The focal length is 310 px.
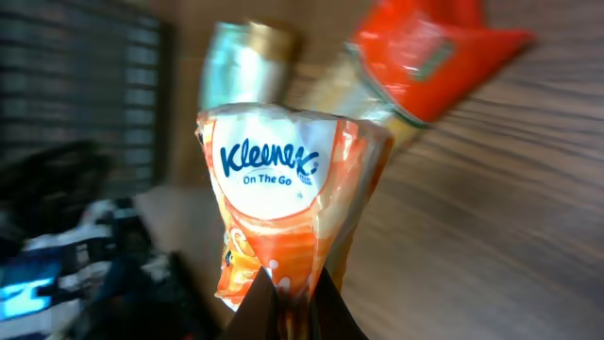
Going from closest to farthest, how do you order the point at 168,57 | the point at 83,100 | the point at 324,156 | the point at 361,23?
1. the point at 324,156
2. the point at 361,23
3. the point at 83,100
4. the point at 168,57

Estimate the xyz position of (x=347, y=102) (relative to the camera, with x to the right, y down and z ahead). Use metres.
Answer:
(0.031, -0.043, 0.198)

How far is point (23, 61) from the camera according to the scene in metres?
0.438

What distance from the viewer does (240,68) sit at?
30.3 centimetres

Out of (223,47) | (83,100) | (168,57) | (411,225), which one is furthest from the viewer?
(168,57)

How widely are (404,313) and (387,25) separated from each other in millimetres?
184

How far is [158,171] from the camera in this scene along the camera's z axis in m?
0.611

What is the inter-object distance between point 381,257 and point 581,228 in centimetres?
11.5

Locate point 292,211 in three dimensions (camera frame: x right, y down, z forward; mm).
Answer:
(-2, 11, 77)

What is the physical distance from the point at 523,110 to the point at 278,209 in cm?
14.8

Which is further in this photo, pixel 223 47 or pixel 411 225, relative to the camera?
pixel 223 47

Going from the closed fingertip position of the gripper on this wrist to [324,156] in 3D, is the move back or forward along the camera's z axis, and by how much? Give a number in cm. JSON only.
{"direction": "back", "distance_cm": 2.1}

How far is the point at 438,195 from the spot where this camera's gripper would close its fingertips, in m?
0.130

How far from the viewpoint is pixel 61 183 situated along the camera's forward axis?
32.7 cm

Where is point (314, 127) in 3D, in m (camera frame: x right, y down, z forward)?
(0.004, -0.010, 0.075)

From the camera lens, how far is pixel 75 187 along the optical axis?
333 millimetres

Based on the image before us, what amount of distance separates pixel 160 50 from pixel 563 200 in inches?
23.80

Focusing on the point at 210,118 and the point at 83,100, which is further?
the point at 83,100

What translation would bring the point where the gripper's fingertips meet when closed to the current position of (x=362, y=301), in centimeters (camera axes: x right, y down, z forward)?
(4.9, 6.8, 14.1)

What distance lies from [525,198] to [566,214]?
0.057 feet

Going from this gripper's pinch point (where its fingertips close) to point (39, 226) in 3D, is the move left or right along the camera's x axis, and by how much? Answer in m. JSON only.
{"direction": "left", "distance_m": 0.281}

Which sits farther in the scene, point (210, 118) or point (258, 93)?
point (258, 93)

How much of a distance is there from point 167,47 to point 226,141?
22.58 inches

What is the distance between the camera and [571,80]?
14.0 cm

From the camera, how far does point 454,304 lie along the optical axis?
18.1 cm

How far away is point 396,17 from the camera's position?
17.0cm

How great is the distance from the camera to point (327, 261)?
80 millimetres
